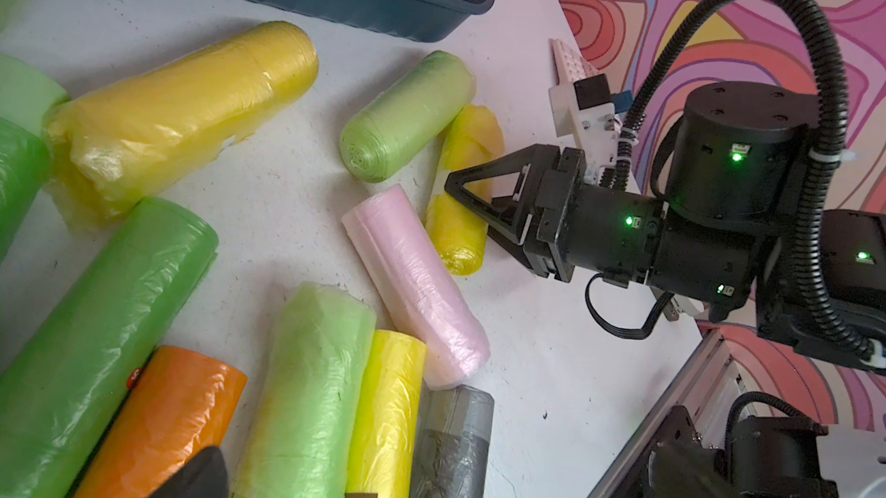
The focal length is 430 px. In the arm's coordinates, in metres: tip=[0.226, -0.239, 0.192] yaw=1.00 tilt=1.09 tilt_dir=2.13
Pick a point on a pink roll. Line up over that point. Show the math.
Pink roll: pixel (426, 305)
Going straight down, the gripper lands at: (216, 464)
Gap right in the image ≈ 0.101 m
Gap up in the image ≈ 0.086 m
Image right, in the arm's axes = (cos(yaw), sin(yaw)) = (cos(1.00), sin(1.00)) = (0.540, 0.841)
Image up, in the arm's axes = (-sin(yaw), cos(yaw)) = (-0.841, 0.540)
Move = gap right × image right + gap up × image up = 0.101 × (0.540, 0.841) + 0.086 × (-0.841, 0.540) = (-0.018, 0.131) m
New position = tip + move = (0.226, -0.239) + (-0.018, 0.131) = (0.208, -0.108) m
Length of the move = √((-0.018)² + 0.131²) = 0.132 m
Lined up before the move (within 0.02 m)? 0.132 ≥ 0.02, so no
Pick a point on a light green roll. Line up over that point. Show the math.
Light green roll: pixel (404, 118)
Going straight down, the gripper lands at: (216, 464)
Gap right in the image ≈ 0.074 m
Gap up in the image ≈ 0.214 m
Image right, in the arm's axes = (cos(yaw), sin(yaw)) = (cos(1.00), sin(1.00)) = (0.540, 0.841)
Image up, in the arm's axes = (-sin(yaw), cos(yaw)) = (-0.841, 0.540)
Move = gap right × image right + gap up × image up = 0.074 × (0.540, 0.841) + 0.214 × (-0.841, 0.540) = (-0.140, 0.178) m
New position = tip + move = (0.226, -0.239) + (-0.140, 0.178) = (0.086, -0.061) m
Length of the move = √((-0.140)² + 0.178²) = 0.226 m
Lined up before the move (within 0.02 m)? 0.226 ≥ 0.02, so no
